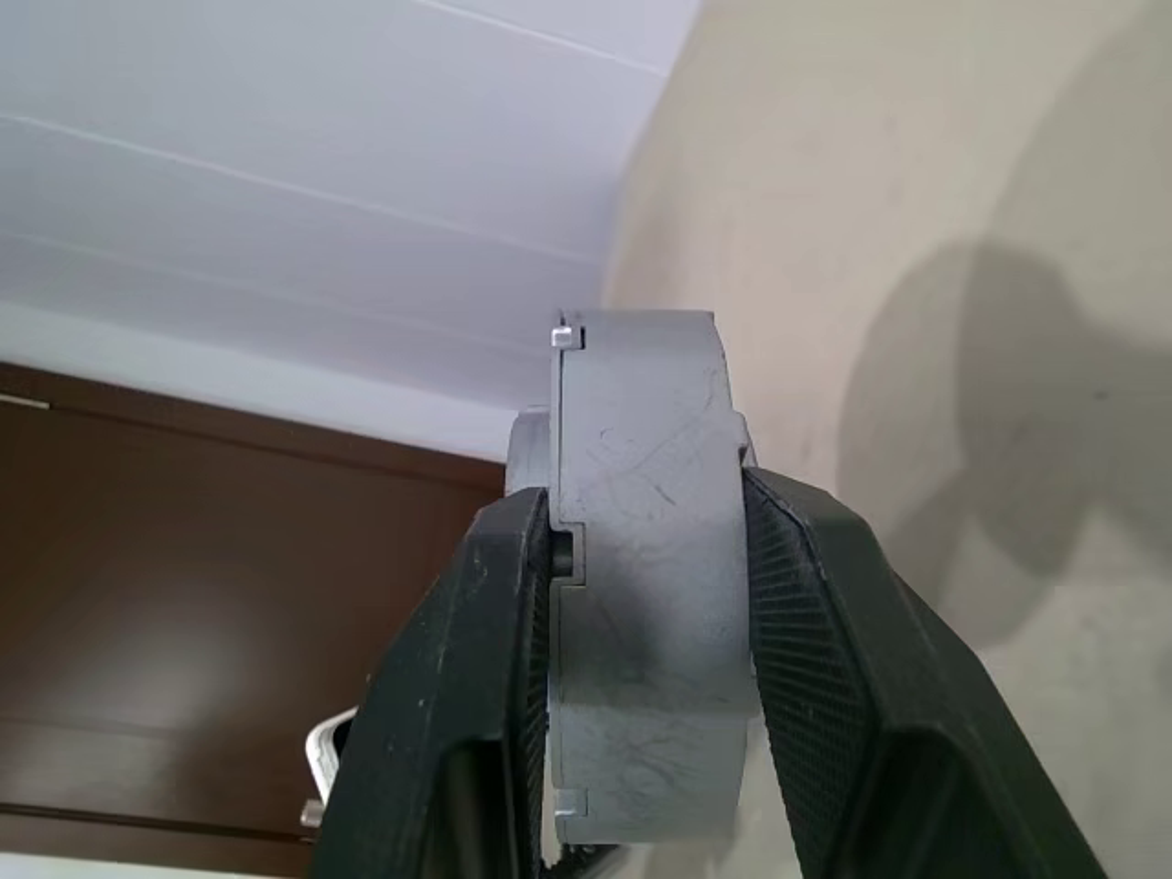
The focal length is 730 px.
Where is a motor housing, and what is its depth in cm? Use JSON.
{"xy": [651, 588], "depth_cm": 8.8}
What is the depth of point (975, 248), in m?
0.18
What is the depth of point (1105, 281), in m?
0.14
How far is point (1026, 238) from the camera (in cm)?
16.6
